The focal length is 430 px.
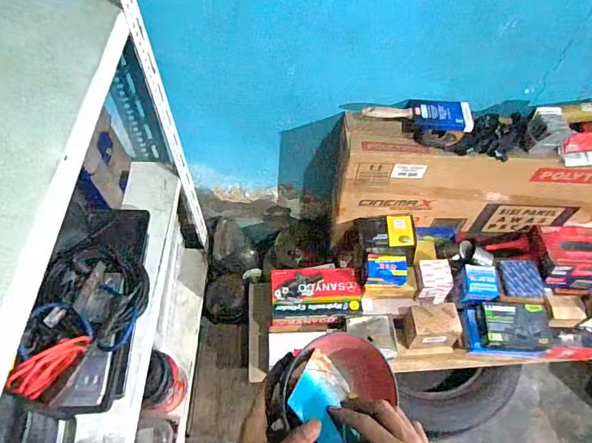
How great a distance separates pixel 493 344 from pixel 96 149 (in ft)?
3.714

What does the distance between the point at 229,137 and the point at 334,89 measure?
32.8 cm

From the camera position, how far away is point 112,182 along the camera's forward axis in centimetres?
107.9

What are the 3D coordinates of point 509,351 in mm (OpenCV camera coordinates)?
(597, 365, 1181)

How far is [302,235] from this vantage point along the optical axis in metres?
1.484

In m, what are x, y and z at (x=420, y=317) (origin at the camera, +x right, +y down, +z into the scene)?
(0.343, 0.265, 1.168)

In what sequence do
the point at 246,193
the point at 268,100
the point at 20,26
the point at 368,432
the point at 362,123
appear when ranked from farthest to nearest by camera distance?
1. the point at 246,193
2. the point at 268,100
3. the point at 362,123
4. the point at 20,26
5. the point at 368,432

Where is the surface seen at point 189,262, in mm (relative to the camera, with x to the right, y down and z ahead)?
(-370, 143, 1516)

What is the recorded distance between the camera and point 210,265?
150.8 centimetres

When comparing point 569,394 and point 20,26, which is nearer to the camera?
point 20,26

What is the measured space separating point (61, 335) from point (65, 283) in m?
0.109

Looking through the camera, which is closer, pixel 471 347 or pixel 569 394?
pixel 471 347

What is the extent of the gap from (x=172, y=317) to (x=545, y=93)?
1.255 meters

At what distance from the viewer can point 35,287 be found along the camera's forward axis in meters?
0.540

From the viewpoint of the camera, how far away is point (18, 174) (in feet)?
1.960

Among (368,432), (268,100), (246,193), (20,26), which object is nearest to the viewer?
(368,432)

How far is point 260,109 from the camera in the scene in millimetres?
1196

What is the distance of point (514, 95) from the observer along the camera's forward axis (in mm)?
1036

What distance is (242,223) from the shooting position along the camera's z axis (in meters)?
1.497

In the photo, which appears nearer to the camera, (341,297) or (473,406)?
(341,297)

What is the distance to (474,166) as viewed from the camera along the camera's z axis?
1.178 meters

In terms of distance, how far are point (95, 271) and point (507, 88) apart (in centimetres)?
107.1

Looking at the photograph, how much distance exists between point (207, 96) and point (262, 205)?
0.443m
